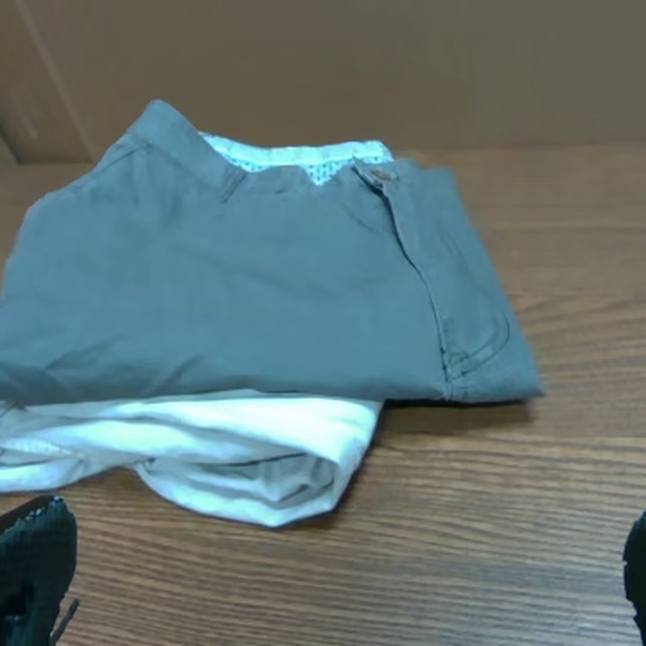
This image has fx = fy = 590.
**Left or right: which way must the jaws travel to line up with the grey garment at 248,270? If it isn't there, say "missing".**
left

